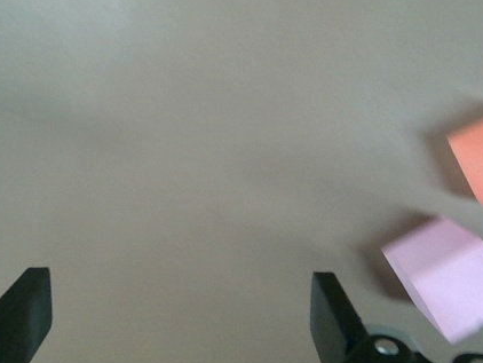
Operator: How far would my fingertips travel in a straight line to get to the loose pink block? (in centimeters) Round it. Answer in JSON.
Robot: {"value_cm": 26}
